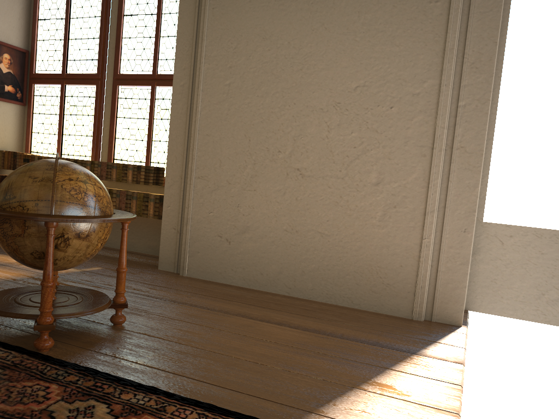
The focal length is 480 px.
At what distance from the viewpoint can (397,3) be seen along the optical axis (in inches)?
211

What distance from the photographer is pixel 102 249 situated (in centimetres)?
799

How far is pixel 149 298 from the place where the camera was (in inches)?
206

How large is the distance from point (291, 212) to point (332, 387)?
9.43ft

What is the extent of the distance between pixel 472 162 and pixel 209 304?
3.22m

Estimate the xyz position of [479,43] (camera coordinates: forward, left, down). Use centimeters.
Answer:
(515, -212, -187)

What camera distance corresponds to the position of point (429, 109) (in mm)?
5280

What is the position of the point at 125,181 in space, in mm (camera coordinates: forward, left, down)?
(7308, 2328, -571)

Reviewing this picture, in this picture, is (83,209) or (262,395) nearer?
(262,395)

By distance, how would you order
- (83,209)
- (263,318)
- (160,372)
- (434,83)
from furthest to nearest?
(434,83) > (263,318) > (83,209) > (160,372)

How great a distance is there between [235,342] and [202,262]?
246 cm

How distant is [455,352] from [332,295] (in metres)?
1.70

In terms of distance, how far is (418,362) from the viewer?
4025 mm

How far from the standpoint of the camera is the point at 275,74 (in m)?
5.95

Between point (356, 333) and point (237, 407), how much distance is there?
203cm

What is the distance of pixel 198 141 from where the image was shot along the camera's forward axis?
6396 mm

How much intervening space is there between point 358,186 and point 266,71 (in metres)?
1.85

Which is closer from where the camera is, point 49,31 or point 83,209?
point 83,209

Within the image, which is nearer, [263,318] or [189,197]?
[263,318]

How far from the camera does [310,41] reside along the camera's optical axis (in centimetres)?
577

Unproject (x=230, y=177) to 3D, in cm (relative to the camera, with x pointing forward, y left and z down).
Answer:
(623, 64, -54)

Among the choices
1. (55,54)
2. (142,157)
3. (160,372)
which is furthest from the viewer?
(55,54)

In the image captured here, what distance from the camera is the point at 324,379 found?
348 cm
